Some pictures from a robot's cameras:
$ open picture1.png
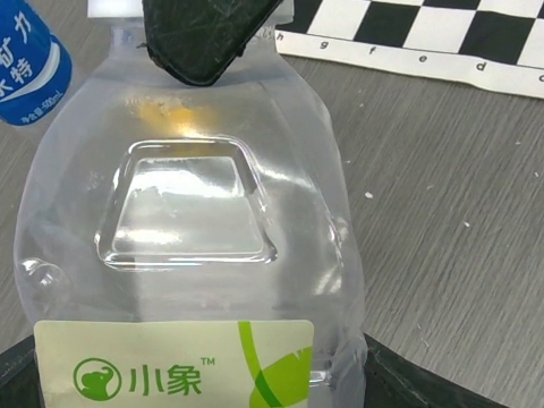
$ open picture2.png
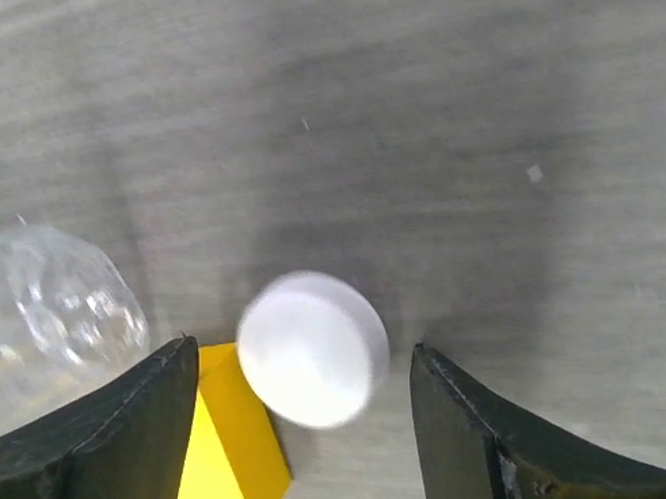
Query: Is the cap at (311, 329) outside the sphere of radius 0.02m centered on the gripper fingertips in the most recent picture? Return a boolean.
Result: false
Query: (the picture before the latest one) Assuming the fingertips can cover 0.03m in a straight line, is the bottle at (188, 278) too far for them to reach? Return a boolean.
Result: true
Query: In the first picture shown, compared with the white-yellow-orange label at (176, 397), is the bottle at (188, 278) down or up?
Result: up
